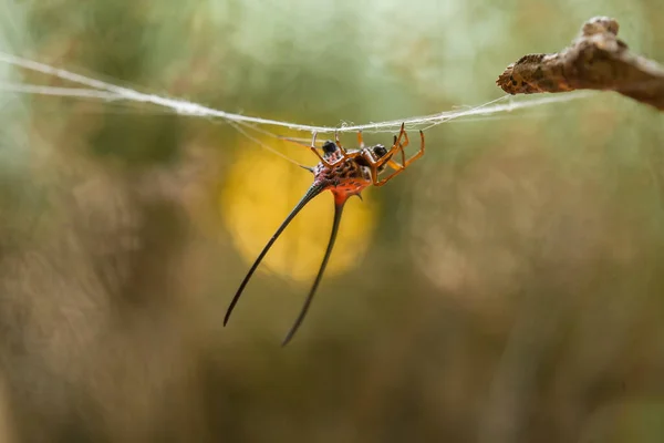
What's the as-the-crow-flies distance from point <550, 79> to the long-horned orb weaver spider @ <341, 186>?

3.0 cm

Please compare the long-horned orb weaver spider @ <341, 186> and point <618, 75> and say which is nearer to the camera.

point <618, 75>

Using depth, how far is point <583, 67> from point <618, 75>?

0.3 cm

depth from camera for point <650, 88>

7.4 cm

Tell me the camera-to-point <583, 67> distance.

7.7 cm

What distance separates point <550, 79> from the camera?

8.1 cm

